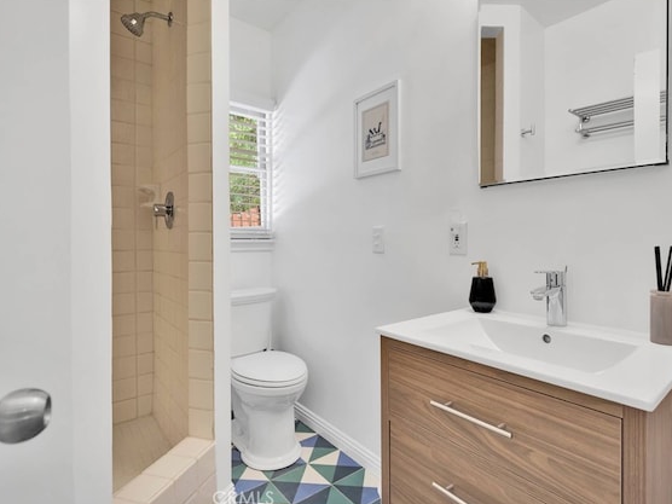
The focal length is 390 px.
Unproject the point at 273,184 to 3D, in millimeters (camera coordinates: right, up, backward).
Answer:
(-407, 447, -2625)

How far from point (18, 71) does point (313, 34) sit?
84.6 inches

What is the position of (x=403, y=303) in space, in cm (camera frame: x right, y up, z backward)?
(29, -23, -170)

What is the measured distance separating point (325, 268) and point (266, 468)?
1.00 m

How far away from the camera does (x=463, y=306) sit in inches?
56.9

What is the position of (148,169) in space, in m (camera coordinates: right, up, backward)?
(-0.89, 0.39, -1.92)

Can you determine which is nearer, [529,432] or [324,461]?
[529,432]

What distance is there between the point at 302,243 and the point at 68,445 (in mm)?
1920

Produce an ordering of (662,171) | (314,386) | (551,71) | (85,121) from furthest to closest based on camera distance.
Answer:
(314,386) → (551,71) → (662,171) → (85,121)

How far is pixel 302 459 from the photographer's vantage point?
6.37 ft

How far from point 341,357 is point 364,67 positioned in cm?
145

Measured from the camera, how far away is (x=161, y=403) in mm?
1759

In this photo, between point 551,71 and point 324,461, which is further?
point 324,461

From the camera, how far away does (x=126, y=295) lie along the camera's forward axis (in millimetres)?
1871

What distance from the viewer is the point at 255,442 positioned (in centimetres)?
193

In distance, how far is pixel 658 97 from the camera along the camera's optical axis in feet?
3.18

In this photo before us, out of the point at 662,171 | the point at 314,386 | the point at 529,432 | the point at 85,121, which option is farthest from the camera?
the point at 314,386

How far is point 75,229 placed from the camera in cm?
48

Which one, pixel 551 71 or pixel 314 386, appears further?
pixel 314 386

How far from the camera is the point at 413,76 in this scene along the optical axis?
1.63 metres

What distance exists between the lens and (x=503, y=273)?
1.31m

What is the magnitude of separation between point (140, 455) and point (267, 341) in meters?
0.96

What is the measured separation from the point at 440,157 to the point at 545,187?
0.44m
